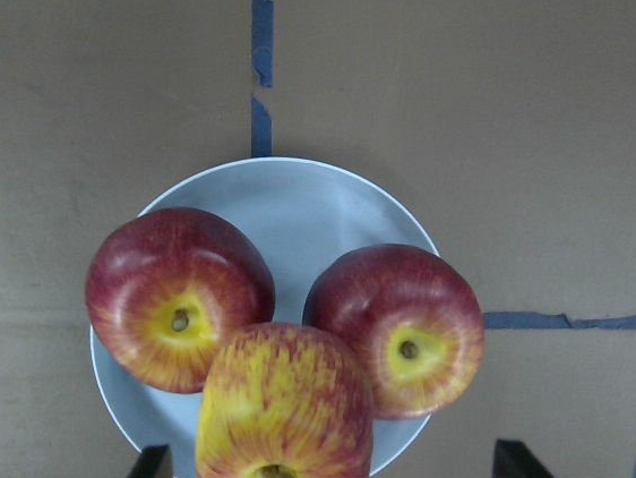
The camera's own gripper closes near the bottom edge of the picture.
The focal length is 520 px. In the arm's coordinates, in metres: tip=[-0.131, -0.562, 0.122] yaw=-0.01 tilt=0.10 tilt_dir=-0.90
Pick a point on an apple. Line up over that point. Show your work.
Apple: at (177, 279)
Spot straight below the gripper: (330, 458)
Error right in the image ≈ -0.051 m
Error up in the image ≈ 0.046 m
Image right, in the arm's axes = (cos(yaw), sin(yaw)) = (cos(-0.01), sin(-0.01)) = (1.000, -0.010)
Image up, in the arm's axes = (-sin(yaw), cos(yaw)) = (0.010, 1.000)
Move = error right × image right + error up × image up = -0.051 × (1.000, -0.010) + 0.046 × (0.010, 1.000) = (-0.051, 0.047) m
New position = tip + move = (-0.131, -0.562) + (-0.051, 0.047) = (-0.182, -0.515) m
Length of the move = √((-0.051)² + 0.047²) = 0.069 m
Lined up before moving (within 0.02 m)? 0.069 ≥ 0.02, so no
